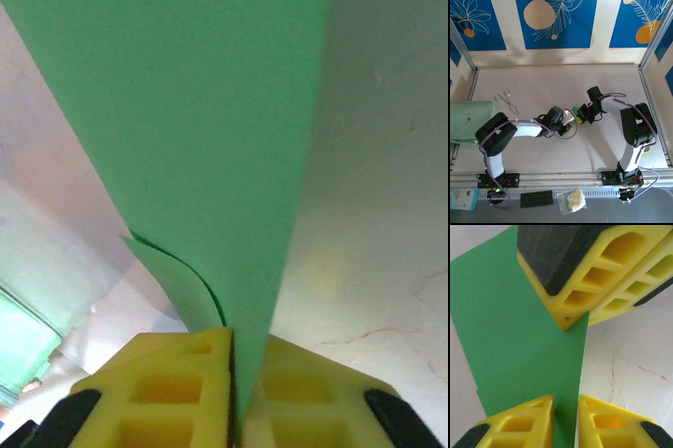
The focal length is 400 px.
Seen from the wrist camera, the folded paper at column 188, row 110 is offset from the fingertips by 0.010 m left.
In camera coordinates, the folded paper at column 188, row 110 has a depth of 0.086 m.
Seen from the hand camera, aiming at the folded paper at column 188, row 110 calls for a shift up.
